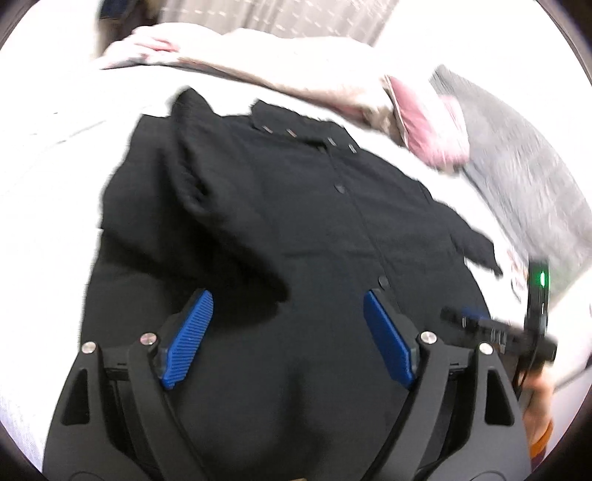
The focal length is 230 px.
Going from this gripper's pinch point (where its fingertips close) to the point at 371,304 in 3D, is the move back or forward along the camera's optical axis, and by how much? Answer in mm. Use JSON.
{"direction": "back", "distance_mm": 28}

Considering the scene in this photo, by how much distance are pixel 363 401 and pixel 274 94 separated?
0.773m

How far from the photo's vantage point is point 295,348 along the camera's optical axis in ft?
0.568

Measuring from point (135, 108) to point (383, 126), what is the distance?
837 mm

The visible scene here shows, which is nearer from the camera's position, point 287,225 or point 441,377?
point 441,377

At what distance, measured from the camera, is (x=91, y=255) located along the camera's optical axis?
0.162 meters

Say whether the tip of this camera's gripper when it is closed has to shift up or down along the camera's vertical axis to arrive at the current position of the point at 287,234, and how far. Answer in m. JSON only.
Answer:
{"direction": "up", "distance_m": 0.040}

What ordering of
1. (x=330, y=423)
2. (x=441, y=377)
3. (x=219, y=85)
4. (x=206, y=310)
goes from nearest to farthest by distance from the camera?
(x=441, y=377) → (x=206, y=310) → (x=330, y=423) → (x=219, y=85)

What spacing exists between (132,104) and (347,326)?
0.530 meters

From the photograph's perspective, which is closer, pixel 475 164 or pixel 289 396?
pixel 289 396

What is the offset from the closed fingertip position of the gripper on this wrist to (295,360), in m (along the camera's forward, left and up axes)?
(0.036, -0.006, -0.063)

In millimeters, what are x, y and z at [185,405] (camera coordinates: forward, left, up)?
(114, 71, -115)

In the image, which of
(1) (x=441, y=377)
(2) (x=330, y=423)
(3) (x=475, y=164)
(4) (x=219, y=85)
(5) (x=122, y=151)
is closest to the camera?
(1) (x=441, y=377)

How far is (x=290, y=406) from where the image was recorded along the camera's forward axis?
0.139 metres

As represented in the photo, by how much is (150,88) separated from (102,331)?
1.800 feet

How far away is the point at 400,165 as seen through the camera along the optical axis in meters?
0.649

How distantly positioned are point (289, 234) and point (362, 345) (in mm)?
139

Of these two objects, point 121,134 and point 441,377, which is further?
point 121,134

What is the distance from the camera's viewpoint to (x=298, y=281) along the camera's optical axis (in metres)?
0.217

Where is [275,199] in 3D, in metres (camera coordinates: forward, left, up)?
(0.274, 0.015, 0.048)

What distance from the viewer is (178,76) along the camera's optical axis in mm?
491

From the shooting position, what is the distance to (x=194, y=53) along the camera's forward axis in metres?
0.511

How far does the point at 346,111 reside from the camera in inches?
27.81

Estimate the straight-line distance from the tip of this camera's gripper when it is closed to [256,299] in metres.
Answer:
0.066

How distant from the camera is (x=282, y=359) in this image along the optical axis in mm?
163

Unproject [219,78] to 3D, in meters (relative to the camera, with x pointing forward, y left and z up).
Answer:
(0.575, 0.217, 0.511)

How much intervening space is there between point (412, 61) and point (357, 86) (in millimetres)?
1699
